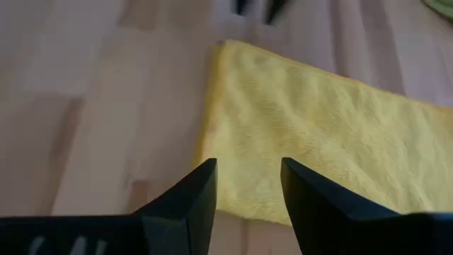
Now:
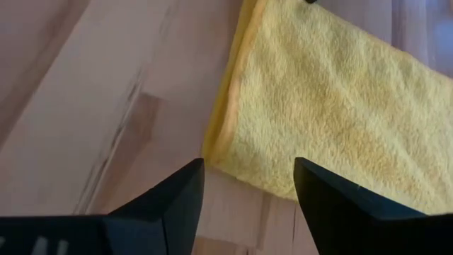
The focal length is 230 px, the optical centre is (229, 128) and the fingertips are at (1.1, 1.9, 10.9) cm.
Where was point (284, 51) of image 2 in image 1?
[247, 98]
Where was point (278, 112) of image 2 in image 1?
[245, 150]
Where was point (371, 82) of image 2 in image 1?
[324, 111]
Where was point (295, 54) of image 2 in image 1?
[255, 99]
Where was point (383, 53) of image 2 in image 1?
[333, 84]
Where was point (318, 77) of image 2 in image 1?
[277, 116]
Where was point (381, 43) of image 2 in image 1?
[331, 76]
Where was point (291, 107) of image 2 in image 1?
[256, 144]
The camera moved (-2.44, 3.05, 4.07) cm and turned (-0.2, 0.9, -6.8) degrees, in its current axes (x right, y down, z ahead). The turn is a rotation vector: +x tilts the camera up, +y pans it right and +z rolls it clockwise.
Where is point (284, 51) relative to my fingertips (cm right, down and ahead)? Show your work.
Same point in image 1: (247, 98)
Lens distortion: small
Corrected for the turn = (247, 98) rotated by (0.2, -0.9, 6.8) degrees = (247, 99)
Disparity in y = 99 - 51 = 48 px
Pixels from centre = 99 - 128 = -29 px
Depth = (focal length * move down - pixels from centre * move ahead) / disparity = (230 * 3.05 - (-29) * 4.07) / 48 = (701.5 - (-118.03)) / 48 = 819.53 / 48 = 17.1 cm
Right of the camera = (x - centre x) * depth / focal length = (284 - 229) * 17.1 / 230 = 4.1 cm
Down from the camera = (y - centre y) * depth / focal length = (51 - 128) * 17.1 / 230 = -5.7 cm
Offset = (right, down, depth) - fingertips = (4.1, -5.7, 17.1) - (1.1, 1.9, 10.9) = (3.0, -7.6, 6.2) cm
Is that point where the fingertips would close? no
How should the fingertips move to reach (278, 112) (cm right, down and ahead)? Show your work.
Same point in image 1: (245, 150)
Lens distortion: small
Corrected for the turn = (245, 150) rotated by (0.2, -0.9, 6.8) degrees = (239, 151)
Disparity in x = 239 - 278 = -39 px
Pixels from centre = 239 - 229 = 10 px
Depth = (focal length * move right - pixels from centre * move ahead) / disparity = (230 * (-2.44) - 10 * 4.07) / (-39) = (-561.2 - 40.7) / (-39) = -601.9 / (-39) = 15.4 cm
Right of the camera = (x - centre x) * depth / focal length = (278 - 229) * 15.4 / 230 = 3.3 cm
Down from the camera = (y - centre y) * depth / focal length = (112 - 128) * 15.4 / 230 = -1.1 cm
Offset = (right, down, depth) - fingertips = (3.3, -1.1, 15.4) - (1.1, 1.9, 10.9) = (2.2, -3.0, 4.5) cm
Is that point where the fingertips would close? no
